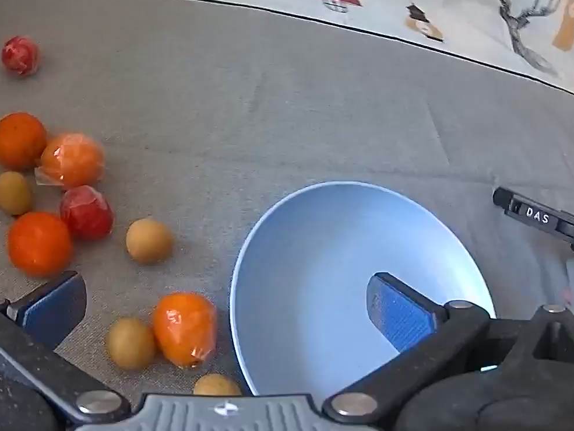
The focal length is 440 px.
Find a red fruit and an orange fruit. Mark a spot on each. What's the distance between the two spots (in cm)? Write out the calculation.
Red fruit: pixel (84, 207), depth ≈ 24.3 cm
Orange fruit: pixel (38, 236), depth ≈ 22.1 cm
Offset in the image plane ≈ 2.5 cm
Depth offset = 24.3 − 22.1 = 2.2 cm
Distance = √(offset in the image plane² + depth offset²) = √(2.5² + 2.2²) = 3.3 cm
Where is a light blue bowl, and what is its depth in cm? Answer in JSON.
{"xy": [304, 333], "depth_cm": 25.1}
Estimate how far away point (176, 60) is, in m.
0.374
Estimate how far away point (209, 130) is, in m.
0.336
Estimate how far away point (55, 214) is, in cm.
26.0
